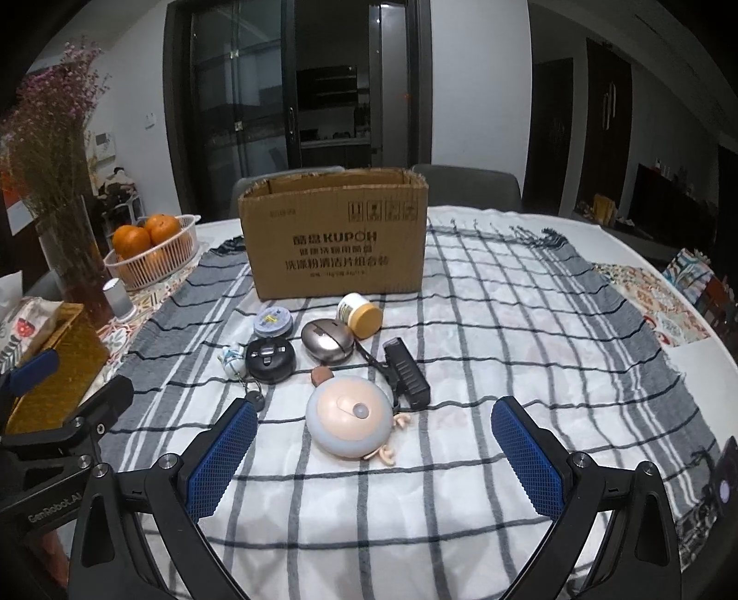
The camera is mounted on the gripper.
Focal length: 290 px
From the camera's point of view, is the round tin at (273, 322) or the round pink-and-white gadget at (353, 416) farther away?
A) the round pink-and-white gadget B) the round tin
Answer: B
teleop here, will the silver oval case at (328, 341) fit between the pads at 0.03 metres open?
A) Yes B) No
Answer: B
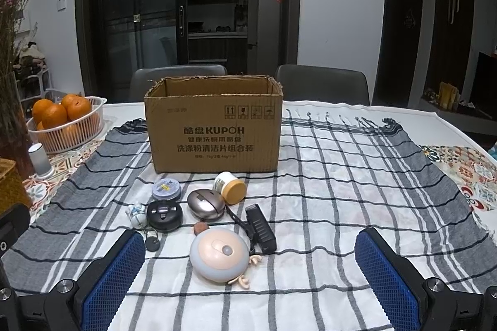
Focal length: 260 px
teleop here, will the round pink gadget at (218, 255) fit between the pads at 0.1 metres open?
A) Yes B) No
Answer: A
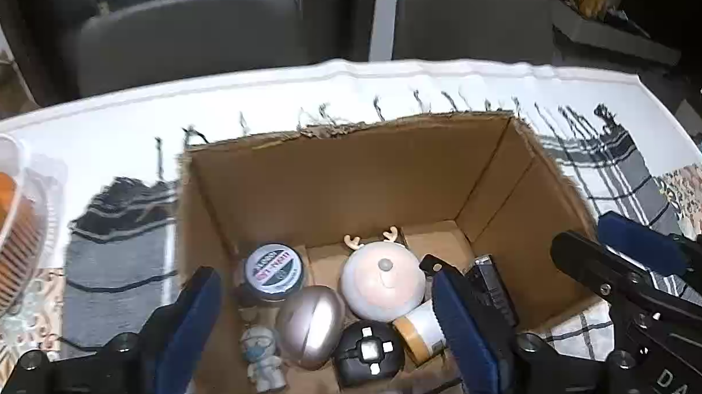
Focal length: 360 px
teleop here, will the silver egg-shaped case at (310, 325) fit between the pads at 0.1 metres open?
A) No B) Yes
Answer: B
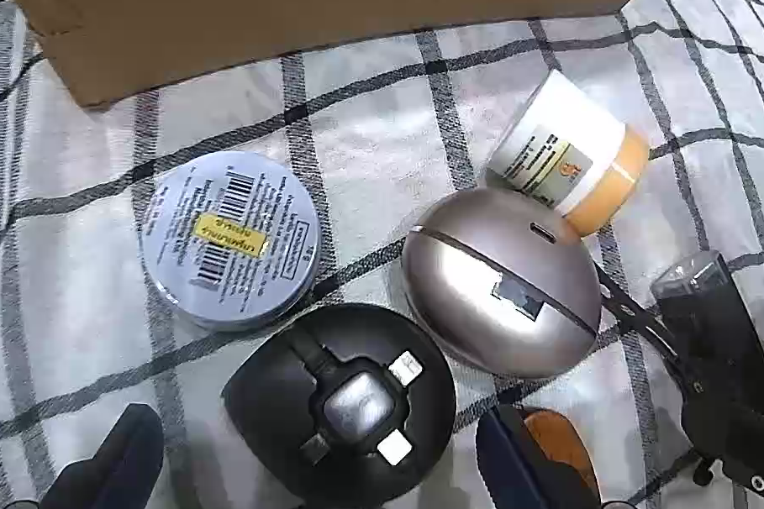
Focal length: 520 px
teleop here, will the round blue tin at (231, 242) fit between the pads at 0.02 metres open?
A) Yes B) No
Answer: B
